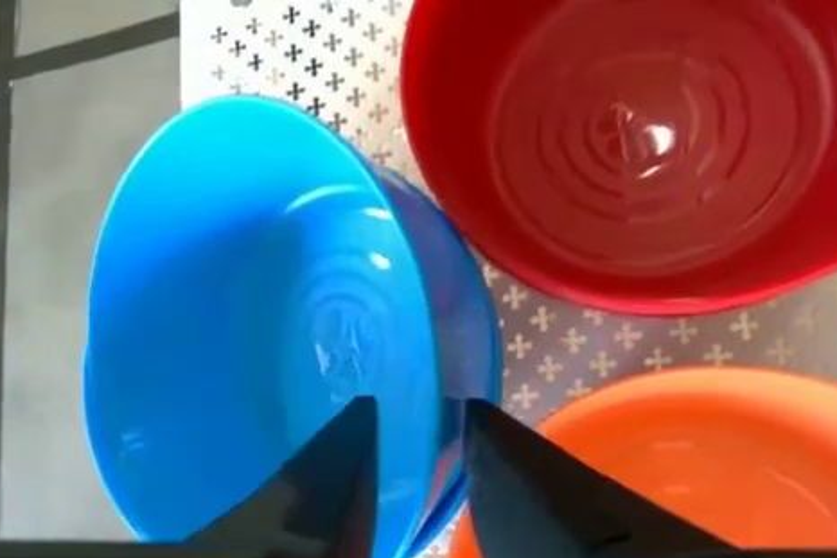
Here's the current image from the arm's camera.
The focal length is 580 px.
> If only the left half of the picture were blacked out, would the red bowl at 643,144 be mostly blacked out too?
No.
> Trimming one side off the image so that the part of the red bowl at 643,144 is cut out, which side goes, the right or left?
Right.
